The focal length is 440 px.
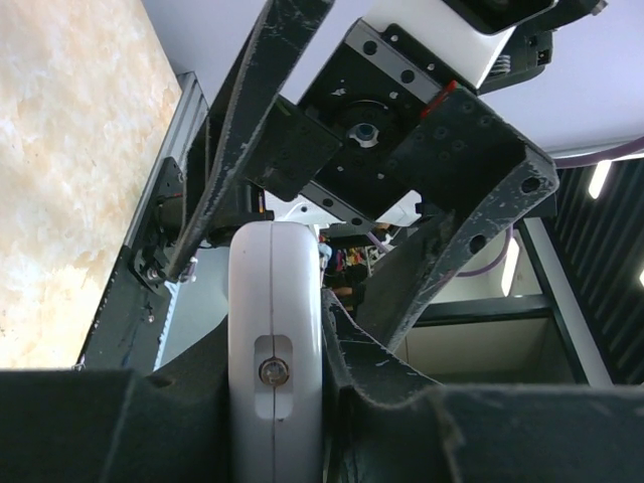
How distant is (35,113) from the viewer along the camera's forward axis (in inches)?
14.39

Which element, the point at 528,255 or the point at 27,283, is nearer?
the point at 27,283

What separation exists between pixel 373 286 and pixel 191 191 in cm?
10.3

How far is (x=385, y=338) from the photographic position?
0.19m

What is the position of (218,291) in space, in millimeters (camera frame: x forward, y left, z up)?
(734, 178, -85)

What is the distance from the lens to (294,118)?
201 millimetres

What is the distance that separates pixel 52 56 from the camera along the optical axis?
15.55 inches

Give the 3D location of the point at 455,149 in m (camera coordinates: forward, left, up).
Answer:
(0.198, -0.059, 0.041)

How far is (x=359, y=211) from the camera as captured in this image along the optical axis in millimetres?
241

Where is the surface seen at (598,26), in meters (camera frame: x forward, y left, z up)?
(0.689, -0.419, 0.327)

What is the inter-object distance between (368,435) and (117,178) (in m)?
0.49

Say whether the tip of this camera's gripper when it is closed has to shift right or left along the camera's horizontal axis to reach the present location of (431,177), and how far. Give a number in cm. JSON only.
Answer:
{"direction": "right", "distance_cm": 6.3}

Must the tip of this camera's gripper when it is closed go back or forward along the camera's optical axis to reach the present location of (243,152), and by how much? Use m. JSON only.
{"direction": "forward", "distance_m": 0.020}

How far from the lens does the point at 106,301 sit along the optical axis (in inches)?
17.10

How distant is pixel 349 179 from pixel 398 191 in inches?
1.03

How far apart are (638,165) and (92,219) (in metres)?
3.94

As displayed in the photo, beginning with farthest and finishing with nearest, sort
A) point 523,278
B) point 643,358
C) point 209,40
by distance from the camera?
point 523,278, point 643,358, point 209,40

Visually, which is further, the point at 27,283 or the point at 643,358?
the point at 643,358

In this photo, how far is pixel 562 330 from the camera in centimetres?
412.5

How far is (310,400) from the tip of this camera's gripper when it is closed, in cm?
7.4

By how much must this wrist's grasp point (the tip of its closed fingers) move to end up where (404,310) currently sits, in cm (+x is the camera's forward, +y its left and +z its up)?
(4.6, -4.7, -1.1)

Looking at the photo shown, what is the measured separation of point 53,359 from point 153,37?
471 millimetres

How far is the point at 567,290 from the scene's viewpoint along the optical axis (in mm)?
4266

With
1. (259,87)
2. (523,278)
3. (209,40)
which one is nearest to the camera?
(259,87)

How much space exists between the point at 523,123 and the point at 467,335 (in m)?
3.96

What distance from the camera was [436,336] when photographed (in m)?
4.46

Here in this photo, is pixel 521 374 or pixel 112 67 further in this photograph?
pixel 521 374
